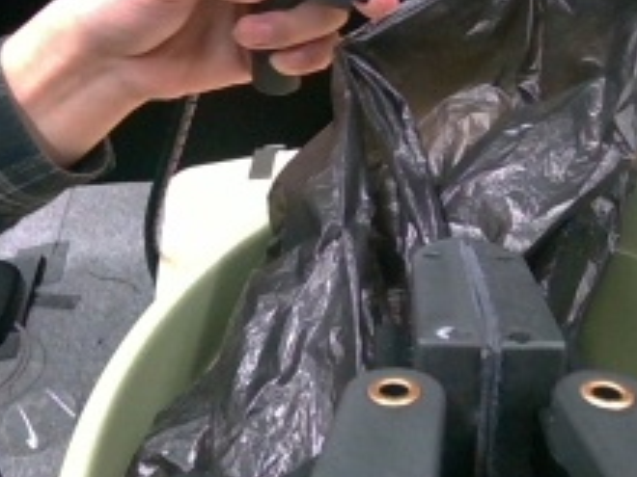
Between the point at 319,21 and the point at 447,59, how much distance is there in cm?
11.4

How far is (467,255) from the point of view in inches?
4.14

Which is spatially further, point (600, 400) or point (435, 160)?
point (435, 160)

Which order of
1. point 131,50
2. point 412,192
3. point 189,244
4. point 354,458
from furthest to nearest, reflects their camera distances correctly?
point 189,244
point 131,50
point 412,192
point 354,458

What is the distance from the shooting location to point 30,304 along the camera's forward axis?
148.6 centimetres

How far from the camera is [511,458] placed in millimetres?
77

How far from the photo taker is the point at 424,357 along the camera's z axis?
76 mm

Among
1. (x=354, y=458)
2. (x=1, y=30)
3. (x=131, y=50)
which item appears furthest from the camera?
(x=1, y=30)

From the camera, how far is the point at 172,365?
0.193 metres

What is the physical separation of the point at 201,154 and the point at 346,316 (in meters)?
1.263

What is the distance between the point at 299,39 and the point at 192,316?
13.9 cm

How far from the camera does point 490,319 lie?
80 millimetres

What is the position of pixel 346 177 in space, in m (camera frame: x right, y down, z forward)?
(0.008, -0.016, 0.164)

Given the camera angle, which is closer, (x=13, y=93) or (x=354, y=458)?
(x=354, y=458)

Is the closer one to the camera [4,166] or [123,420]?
[123,420]

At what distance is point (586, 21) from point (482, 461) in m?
0.130

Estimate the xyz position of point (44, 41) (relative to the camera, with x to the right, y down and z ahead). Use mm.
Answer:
(-122, -89, 301)

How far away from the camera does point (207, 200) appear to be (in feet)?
1.838

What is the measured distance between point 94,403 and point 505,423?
12.8 cm

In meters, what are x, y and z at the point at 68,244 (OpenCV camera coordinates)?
(-0.603, 0.015, 1.624)

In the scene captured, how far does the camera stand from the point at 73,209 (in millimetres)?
1723

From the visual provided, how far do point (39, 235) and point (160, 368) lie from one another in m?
1.606

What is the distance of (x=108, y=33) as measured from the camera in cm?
28.7
